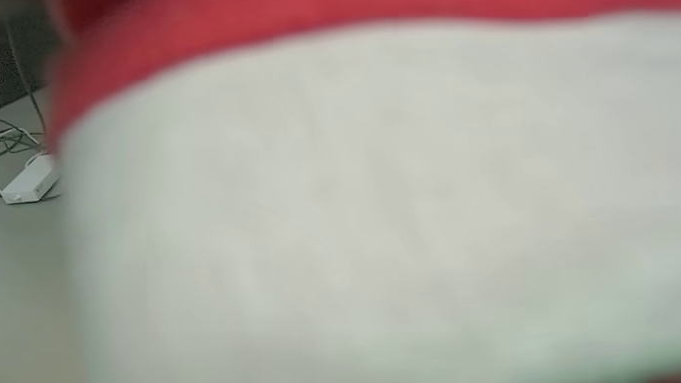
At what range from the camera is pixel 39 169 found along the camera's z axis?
1.21m

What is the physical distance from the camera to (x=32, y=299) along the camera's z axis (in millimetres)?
854

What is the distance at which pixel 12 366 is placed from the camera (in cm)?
72.4

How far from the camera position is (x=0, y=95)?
5.312 ft
